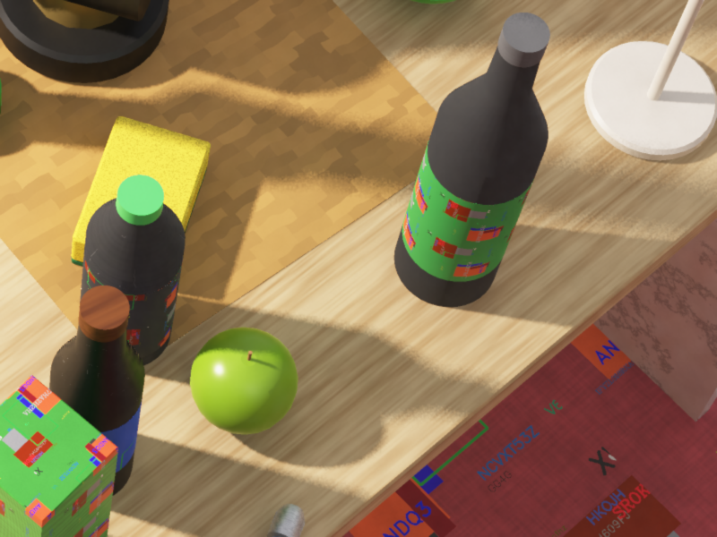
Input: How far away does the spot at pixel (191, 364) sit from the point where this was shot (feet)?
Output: 5.6 ft.
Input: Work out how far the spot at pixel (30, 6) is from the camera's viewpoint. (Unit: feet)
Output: 5.9 ft.
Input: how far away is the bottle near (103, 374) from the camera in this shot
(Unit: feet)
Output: 5.0 ft.
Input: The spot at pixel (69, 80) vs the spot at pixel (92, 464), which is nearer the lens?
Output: The spot at pixel (92, 464).
